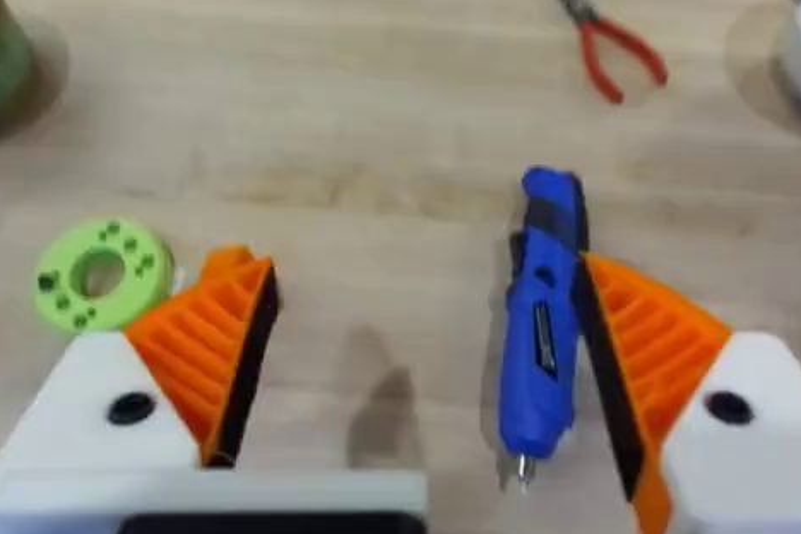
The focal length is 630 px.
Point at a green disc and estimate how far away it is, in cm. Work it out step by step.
Location: (112, 245)
Edges: (37, 278), (170, 270)
Apparent size = √((170 − 37)² + (278 − 270)²) = 133 px
Physical size ≈ 8.8 cm
Depth = focal length × physical size / apparent size = 630 × 8.8 / 133 = 41.7 cm
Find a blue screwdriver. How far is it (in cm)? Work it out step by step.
Location: (550, 240)
Edges: (532, 480), (554, 170)
Apparent size = √((554 − 532)² + (480 − 170)²) = 311 px
Physical size ≈ 21.3 cm
Depth = focal length × physical size / apparent size = 630 × 21.3 / 311 = 43.1 cm
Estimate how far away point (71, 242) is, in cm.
44.1
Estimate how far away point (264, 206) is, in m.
0.476
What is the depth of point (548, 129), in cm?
51.0
